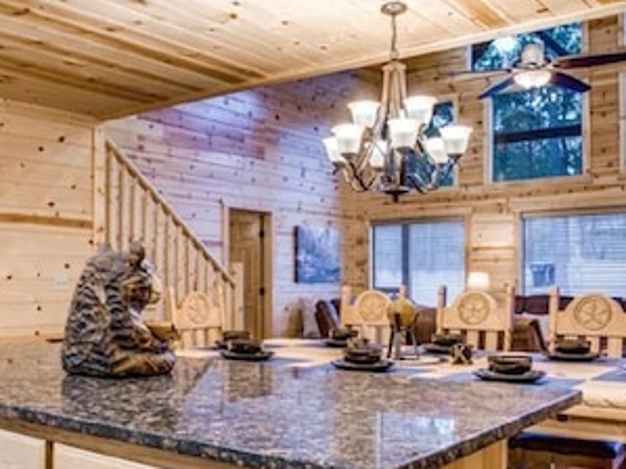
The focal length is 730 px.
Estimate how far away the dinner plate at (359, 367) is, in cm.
255.7
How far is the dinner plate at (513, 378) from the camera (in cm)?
242.6
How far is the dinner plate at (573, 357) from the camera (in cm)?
320.3
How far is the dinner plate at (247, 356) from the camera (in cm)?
297.9
